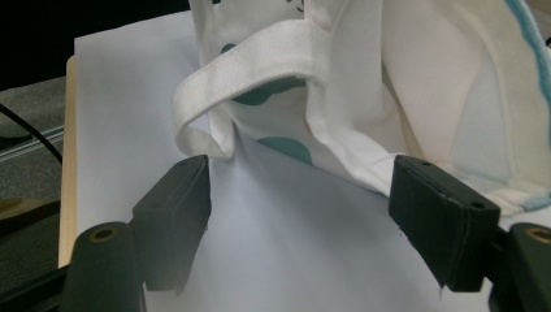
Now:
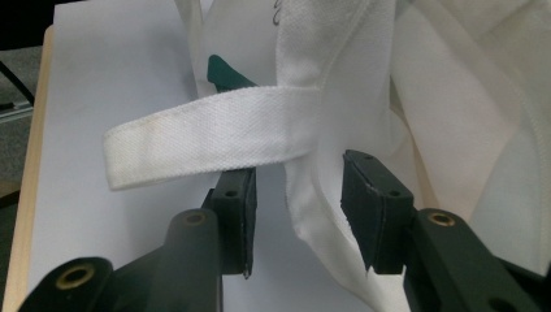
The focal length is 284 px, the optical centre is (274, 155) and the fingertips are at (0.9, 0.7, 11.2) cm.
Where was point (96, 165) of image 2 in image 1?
[124, 168]
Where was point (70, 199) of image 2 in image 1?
[105, 197]
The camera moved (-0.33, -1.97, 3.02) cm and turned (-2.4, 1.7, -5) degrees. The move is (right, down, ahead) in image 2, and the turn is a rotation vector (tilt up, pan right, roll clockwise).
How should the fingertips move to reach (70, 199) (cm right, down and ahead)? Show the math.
In image 1: (105, 197)
Lens distortion: small
Corrected for the turn = (105, 197) rotated by (2.4, -1.7, 5) degrees = (92, 170)
Parallax in y = 170 - 199 = -29 px
Pixels from centre = 170 - 155 = 15 px
Depth = (focal length * move down - pixels from centre * move ahead) / parallax = (284 * (-1.97) - 15 * 3.02) / (-29) = (-559.48 - 45.3) / (-29) = -604.78 / (-29) = 20.9 cm
Right of the camera: about -15.2 cm
Down from the camera: about 3.3 cm
Offset = (right, down, depth) - fingertips = (-15.2, 3.3, 20.9) - (0.9, 0.7, 11.2) = (-16.1, 2.6, 9.7) cm
Between the fingers? no
